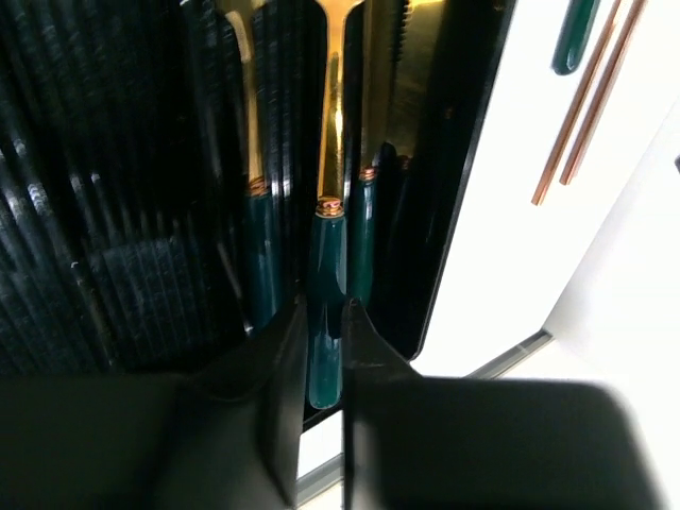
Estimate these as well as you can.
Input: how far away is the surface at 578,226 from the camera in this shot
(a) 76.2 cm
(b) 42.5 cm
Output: b
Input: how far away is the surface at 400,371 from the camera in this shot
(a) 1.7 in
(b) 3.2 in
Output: b
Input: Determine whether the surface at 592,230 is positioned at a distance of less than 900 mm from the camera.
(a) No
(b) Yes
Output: b
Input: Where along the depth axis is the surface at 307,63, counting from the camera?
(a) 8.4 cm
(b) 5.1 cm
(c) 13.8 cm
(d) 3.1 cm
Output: c
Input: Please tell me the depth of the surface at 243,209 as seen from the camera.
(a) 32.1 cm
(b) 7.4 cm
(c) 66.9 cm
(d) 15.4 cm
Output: d
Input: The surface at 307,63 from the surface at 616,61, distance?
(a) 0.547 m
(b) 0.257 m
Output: b
